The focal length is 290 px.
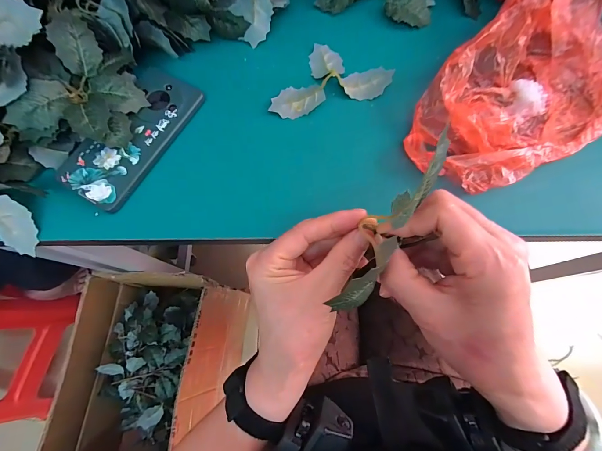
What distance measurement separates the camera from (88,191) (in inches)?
11.54

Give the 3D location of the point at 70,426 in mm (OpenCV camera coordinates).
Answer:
(-529, 462, 676)

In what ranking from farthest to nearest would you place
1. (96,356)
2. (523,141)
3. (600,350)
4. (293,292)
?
1. (600,350)
2. (96,356)
3. (523,141)
4. (293,292)

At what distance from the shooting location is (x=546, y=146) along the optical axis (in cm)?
27.7

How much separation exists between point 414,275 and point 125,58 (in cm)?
36.2

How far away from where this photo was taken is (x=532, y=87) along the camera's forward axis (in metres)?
0.312

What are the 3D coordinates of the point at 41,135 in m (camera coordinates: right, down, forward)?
(-0.259, -0.090, 0.295)

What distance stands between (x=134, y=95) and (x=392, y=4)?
12.46 inches

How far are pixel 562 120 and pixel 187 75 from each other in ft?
1.342

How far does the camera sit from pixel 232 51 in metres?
0.355

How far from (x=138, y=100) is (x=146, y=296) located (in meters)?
0.692

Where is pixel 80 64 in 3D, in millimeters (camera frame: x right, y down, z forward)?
(-223, -162, 297)

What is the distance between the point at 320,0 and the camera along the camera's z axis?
368 mm

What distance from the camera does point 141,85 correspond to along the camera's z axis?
326mm

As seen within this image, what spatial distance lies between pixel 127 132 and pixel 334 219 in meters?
0.245

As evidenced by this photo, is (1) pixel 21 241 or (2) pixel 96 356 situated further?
(2) pixel 96 356

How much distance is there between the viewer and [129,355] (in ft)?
2.418

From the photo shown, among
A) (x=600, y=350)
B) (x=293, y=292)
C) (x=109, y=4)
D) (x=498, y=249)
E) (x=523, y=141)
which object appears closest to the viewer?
(x=498, y=249)

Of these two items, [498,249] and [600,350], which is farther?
[600,350]

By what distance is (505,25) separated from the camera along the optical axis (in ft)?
0.991

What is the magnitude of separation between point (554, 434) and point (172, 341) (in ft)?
2.514

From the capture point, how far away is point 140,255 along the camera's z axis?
2.294ft

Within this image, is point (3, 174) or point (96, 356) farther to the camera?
point (96, 356)
